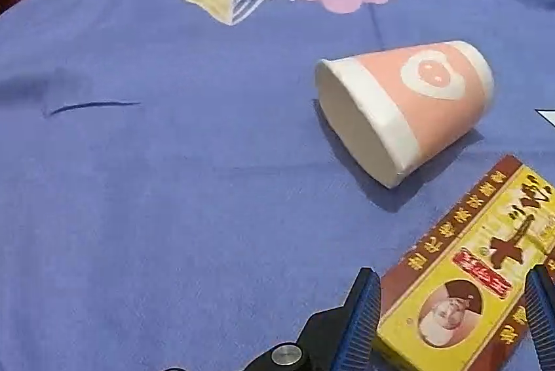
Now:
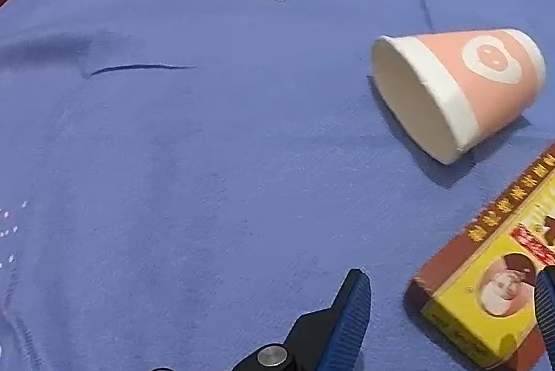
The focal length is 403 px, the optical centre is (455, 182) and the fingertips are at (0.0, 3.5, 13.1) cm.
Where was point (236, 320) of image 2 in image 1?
[190, 354]
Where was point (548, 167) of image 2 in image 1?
[496, 184]
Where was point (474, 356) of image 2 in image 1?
out of view
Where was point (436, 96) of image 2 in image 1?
[373, 119]
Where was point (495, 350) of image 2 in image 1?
out of view
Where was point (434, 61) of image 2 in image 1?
[372, 82]
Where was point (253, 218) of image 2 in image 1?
[202, 253]
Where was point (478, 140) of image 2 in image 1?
[421, 161]
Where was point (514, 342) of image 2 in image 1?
out of view
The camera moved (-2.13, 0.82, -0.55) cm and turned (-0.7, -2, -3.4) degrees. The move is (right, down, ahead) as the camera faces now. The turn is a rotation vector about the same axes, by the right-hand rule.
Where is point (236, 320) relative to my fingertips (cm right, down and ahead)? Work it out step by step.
Same point in image 1: (190, 354)
Lens distortion: too large to triangulate
Estimated depth ≈ 14.6 cm
Right of the camera ≈ -9.3 cm
Down from the camera ≈ 5.8 cm
Offset = (right, down, depth) - fingertips = (-9.3, 5.8, 14.6) - (0.0, 3.5, 13.1) = (-9.3, 2.3, 1.5) cm
Between the fingers? no
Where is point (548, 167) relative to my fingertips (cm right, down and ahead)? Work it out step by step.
Same point in image 1: (496, 184)
Lens distortion: small
With the camera's turn undone = (496, 184) rotated by (0.7, 2, 3.4) degrees = (510, 182)
Disparity in x = 510 - 548 = -38 px
Pixels from centre = 510 - 455 = 55 px
Depth = (focal length · move right - pixels from centre · move ahead) / disparity = (403 · (-2.13) - 55 · (-0.55)) / (-38) = (-858.39 - (-30.25)) / (-38) = -828.14 / (-38) = 21.8 cm
Right of the camera = (x - centre x) · depth / focal length = (548 - 455) · 21.8 / 403 = 5.0 cm
Down from the camera = (y - centre y) · depth / focal length = (167 - 182) · 21.8 / 403 = -0.8 cm
Offset = (right, down, depth) - fingertips = (5.0, -0.8, 21.8) - (0.0, 3.5, 13.1) = (5.0, -4.3, 8.7) cm
Between the fingers? no
